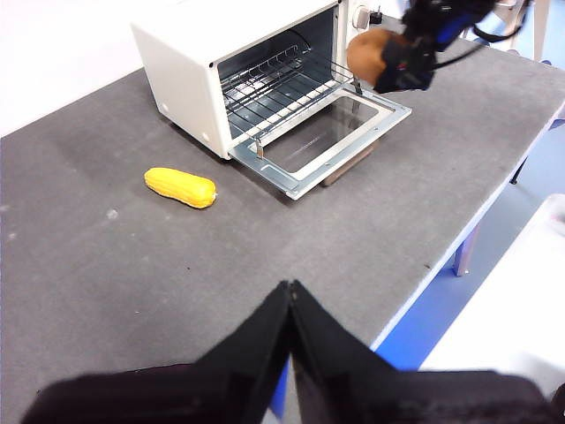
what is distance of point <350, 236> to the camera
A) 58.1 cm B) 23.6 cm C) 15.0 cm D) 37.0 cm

A) 58.1 cm

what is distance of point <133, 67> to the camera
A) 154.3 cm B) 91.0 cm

B) 91.0 cm

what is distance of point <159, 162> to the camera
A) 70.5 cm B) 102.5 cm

A) 70.5 cm

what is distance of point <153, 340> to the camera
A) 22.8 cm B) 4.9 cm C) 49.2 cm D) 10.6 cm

C) 49.2 cm

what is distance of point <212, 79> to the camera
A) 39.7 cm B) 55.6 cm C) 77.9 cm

B) 55.6 cm

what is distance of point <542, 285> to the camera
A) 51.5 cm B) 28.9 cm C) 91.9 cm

A) 51.5 cm

